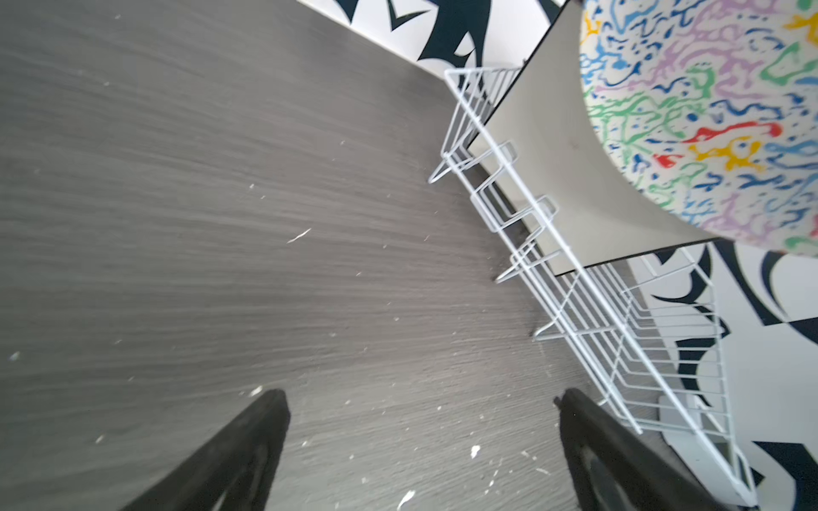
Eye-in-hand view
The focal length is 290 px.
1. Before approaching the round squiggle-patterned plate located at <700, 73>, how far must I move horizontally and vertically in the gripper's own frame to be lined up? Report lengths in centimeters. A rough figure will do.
right: 18 centimeters and up: 10 centimeters
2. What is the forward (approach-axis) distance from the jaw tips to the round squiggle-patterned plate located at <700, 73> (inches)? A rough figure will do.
approx. 6 inches
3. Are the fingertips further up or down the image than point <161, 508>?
up
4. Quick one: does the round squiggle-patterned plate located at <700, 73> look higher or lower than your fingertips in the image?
higher
